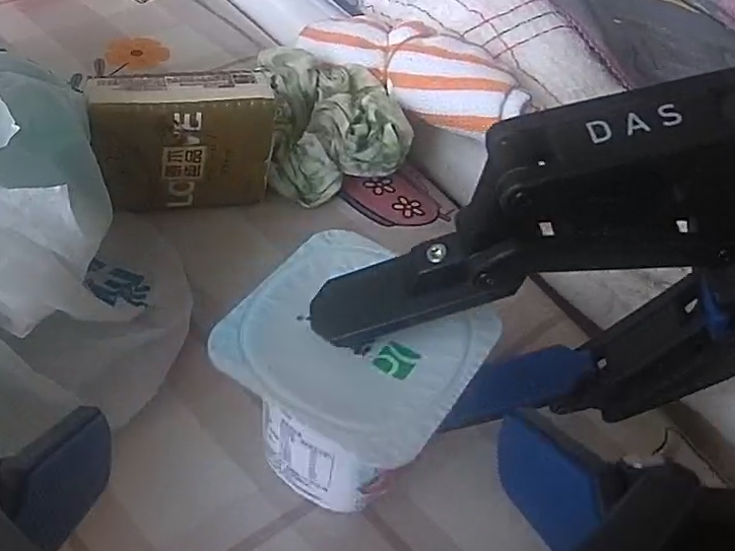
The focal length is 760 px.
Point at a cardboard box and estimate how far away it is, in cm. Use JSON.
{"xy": [176, 139], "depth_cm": 28.7}
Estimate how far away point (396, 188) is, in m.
0.347
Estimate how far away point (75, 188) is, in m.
0.232
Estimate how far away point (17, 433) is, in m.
0.199
